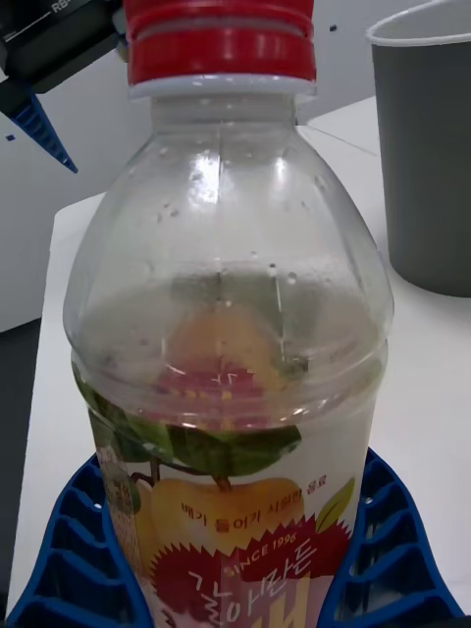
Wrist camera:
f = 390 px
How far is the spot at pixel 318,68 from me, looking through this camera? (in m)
1.476

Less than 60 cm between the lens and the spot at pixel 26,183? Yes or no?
no

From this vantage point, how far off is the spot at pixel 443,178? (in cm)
30.6

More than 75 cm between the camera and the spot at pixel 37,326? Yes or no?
yes

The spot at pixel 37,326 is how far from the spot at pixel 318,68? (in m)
1.683

